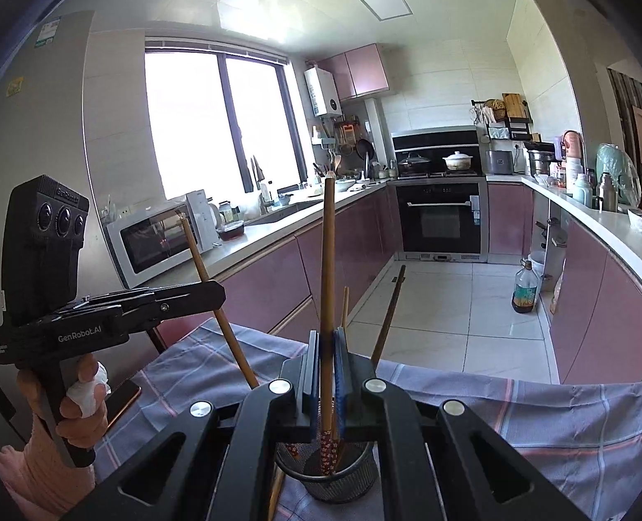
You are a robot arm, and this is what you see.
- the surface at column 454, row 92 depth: 1.91 m
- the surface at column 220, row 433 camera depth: 0.06 m
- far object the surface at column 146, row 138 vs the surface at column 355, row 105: the surface at column 355, row 105
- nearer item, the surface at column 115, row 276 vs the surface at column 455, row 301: the surface at column 115, row 276
